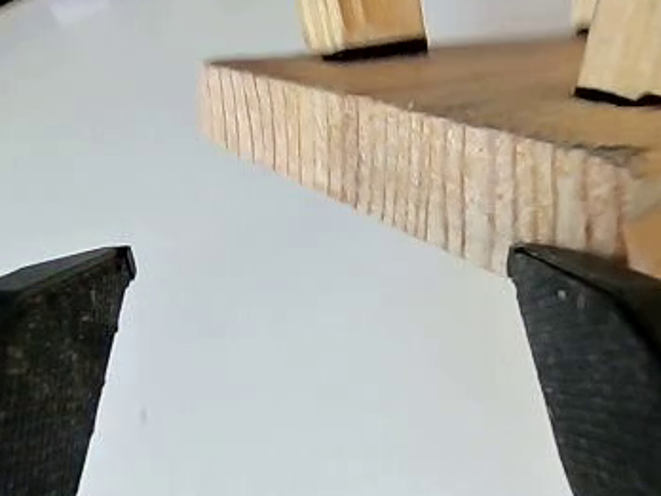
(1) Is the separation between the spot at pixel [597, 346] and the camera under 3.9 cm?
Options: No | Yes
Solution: No
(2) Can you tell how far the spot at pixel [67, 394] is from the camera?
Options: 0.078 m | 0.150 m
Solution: 0.078 m
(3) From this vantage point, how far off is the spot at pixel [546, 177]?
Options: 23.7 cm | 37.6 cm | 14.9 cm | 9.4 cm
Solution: 9.4 cm
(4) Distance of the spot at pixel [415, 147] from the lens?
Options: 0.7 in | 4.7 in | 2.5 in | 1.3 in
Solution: 4.7 in
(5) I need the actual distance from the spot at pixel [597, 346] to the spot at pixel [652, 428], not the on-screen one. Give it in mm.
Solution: 12 mm
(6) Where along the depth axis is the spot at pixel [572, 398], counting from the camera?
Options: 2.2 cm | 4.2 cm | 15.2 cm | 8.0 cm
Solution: 8.0 cm
